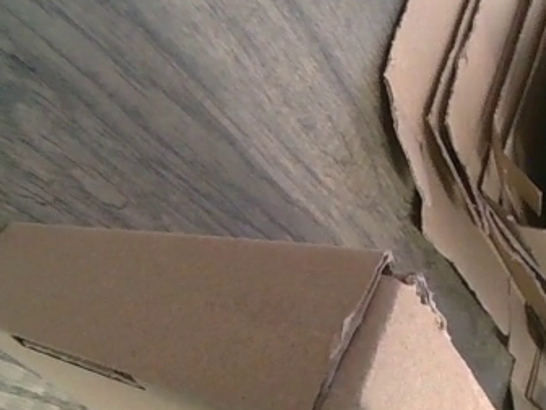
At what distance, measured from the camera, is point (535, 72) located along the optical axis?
44.9cm

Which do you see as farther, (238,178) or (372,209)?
(372,209)

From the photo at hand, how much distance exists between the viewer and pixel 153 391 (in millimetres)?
112

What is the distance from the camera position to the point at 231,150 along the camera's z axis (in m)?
0.254

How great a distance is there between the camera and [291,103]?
0.282 m

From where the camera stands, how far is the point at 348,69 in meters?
0.314

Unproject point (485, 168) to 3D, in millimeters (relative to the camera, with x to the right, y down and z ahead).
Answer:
(141, -24, 418)

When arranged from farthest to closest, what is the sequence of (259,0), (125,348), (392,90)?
(392,90) > (259,0) > (125,348)

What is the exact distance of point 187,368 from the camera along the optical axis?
0.332ft

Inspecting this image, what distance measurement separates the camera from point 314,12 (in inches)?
11.50

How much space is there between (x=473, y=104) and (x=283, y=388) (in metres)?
0.345

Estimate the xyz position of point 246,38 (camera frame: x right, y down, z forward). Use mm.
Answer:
(-10, -65, 259)

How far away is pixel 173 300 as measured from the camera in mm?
116

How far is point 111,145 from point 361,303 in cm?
14.0

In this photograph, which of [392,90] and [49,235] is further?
[392,90]

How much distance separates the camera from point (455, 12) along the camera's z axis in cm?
38.9

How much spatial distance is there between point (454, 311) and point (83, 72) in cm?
30.1

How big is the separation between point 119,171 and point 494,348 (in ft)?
1.203

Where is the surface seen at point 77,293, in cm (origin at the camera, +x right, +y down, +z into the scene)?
(-4.2, 1.9, 13.7)

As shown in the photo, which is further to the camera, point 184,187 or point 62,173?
point 184,187

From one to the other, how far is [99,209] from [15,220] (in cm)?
2.9

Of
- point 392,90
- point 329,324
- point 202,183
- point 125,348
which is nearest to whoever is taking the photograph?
point 329,324

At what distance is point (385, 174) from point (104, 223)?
177 millimetres
